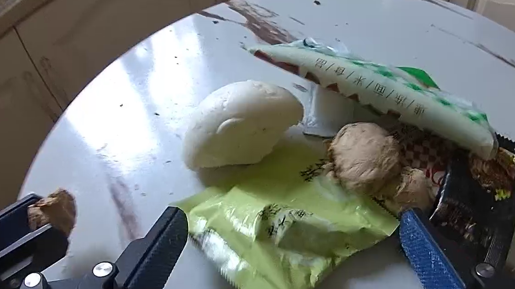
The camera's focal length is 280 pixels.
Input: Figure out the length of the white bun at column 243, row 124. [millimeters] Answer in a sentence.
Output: At its longest, the white bun at column 243, row 124 measures roughly 55 millimeters.
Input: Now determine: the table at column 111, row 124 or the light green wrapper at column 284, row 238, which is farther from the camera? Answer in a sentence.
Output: Measured from the camera, the farther of the table at column 111, row 124 and the light green wrapper at column 284, row 238 is the table.
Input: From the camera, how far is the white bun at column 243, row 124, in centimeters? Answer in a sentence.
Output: The estimated depth of the white bun at column 243, row 124 from the camera is 12 centimeters.
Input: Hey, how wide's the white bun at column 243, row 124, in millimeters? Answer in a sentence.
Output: The estimated width of the white bun at column 243, row 124 is 39 millimeters.
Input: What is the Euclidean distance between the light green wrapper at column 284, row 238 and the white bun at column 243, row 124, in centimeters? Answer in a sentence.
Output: The distance separating the light green wrapper at column 284, row 238 and the white bun at column 243, row 124 is roughly 5 centimeters.
